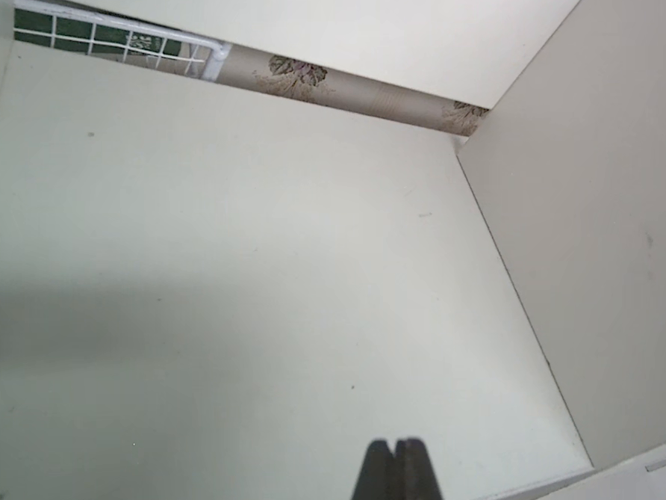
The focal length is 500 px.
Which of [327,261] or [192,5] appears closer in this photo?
[192,5]

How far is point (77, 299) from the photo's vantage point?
0.137 metres

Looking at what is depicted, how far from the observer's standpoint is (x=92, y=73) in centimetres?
17.5

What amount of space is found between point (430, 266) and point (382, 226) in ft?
0.077

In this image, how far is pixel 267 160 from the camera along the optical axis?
187mm

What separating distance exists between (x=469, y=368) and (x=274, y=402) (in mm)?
70

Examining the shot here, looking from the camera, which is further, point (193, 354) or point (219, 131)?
point (219, 131)

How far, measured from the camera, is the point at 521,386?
18.1 cm

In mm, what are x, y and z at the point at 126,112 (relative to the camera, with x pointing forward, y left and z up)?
(173, 67, 44)

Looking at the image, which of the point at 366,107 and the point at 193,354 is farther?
the point at 366,107

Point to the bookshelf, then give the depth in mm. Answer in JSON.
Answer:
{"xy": [171, 233], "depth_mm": 157}

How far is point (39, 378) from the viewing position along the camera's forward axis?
126mm

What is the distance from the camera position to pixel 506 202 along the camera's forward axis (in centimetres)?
20.7

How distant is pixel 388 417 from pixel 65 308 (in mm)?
90

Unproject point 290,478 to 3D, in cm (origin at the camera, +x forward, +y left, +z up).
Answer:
(13.5, 0.9, -5.2)

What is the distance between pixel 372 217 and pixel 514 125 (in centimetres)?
7.2

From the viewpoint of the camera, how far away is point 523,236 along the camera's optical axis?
0.655 feet

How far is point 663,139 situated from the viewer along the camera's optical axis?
147 millimetres
